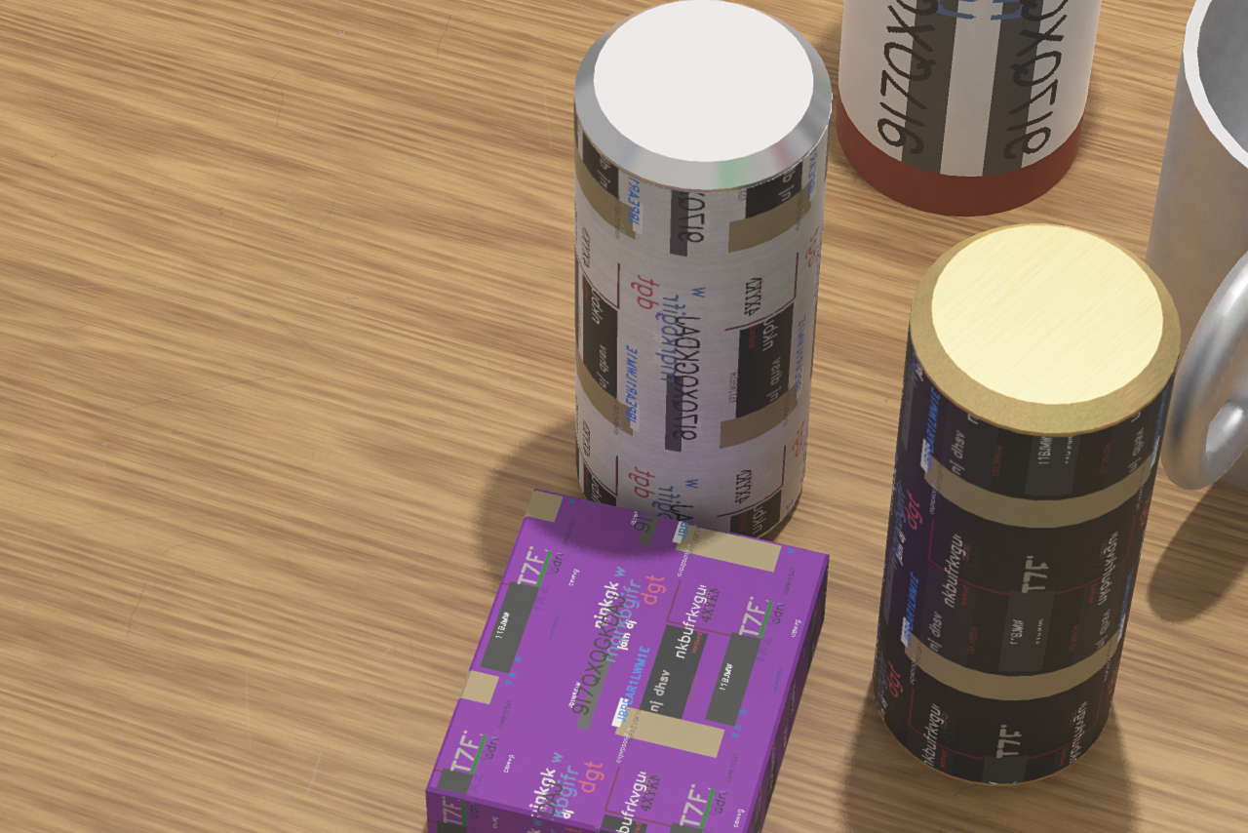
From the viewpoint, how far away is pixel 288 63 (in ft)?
3.187

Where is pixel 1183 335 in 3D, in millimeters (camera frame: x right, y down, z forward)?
(127, -19, 874)

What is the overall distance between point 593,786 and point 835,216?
0.192 m

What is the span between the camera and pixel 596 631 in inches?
32.81

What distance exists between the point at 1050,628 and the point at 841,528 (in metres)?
0.103

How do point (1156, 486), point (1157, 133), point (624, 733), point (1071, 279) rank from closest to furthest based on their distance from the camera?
point (1071, 279) < point (624, 733) < point (1156, 486) < point (1157, 133)

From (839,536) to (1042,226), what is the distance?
0.140 metres

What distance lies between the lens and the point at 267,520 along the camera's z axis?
0.884 m

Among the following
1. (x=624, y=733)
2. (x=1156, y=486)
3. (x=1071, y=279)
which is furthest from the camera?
(x=1156, y=486)

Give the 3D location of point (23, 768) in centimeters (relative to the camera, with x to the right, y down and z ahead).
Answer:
(-13.1, 7.7, 84.2)

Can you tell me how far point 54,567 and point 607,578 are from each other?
131 millimetres

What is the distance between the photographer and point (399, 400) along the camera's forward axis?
90.6cm

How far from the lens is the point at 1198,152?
0.834 m

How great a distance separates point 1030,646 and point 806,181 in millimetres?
106

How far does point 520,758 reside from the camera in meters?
0.813

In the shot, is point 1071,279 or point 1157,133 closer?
point 1071,279

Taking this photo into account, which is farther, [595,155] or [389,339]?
[389,339]

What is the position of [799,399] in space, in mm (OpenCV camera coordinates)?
(39, -4, 850)

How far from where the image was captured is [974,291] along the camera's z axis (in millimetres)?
753

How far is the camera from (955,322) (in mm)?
748

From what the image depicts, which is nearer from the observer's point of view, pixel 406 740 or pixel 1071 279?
pixel 1071 279

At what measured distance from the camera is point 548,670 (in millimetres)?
827

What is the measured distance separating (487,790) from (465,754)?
0.033 feet
